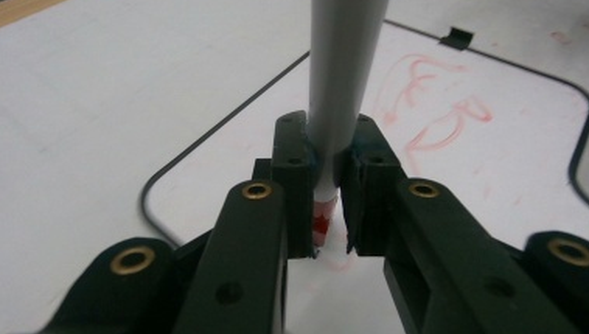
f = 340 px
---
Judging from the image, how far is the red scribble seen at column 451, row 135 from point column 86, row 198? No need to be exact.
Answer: Roughly 184 millimeters
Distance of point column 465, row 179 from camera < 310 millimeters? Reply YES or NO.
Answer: YES
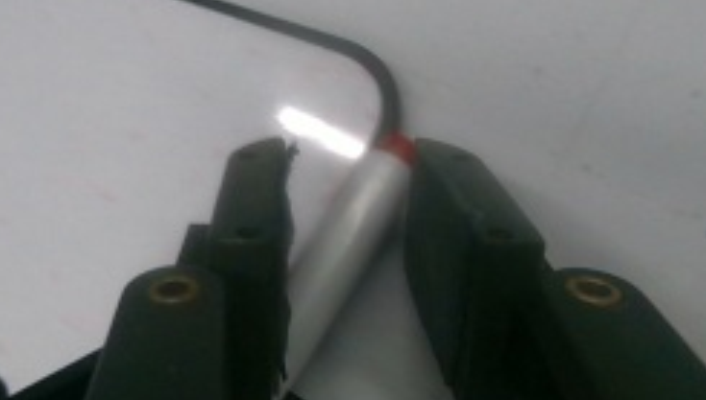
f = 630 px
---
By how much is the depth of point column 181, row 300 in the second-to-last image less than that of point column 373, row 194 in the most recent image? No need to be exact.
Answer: 52 millimeters
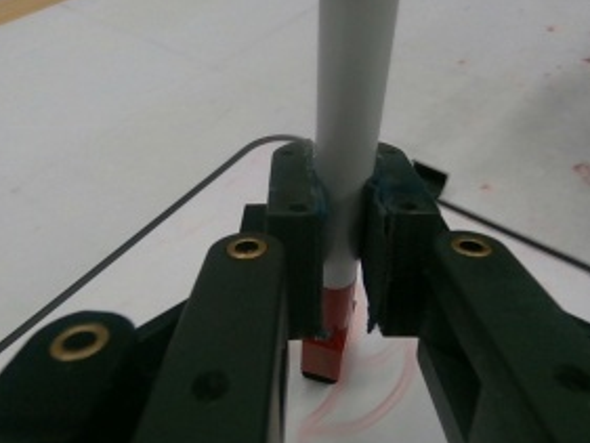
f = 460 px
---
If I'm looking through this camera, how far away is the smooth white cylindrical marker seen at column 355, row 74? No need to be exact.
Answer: Roughly 74 millimeters
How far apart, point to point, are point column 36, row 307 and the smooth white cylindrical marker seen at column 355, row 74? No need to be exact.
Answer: Roughly 136 millimeters
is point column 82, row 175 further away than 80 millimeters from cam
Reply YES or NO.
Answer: YES
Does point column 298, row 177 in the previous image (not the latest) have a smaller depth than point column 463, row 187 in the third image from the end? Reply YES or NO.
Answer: YES
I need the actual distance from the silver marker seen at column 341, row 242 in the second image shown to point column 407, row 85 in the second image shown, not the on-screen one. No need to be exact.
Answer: Roughly 37 millimeters
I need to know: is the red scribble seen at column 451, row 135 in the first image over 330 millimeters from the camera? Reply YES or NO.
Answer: NO
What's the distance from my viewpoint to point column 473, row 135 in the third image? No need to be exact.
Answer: Roughly 209 millimeters
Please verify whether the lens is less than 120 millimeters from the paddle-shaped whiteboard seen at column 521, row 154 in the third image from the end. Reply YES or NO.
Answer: NO
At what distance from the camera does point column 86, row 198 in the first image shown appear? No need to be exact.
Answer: Roughly 164 millimeters
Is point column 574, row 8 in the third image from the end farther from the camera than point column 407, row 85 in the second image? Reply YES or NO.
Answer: YES
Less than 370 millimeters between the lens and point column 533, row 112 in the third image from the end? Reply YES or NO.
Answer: YES
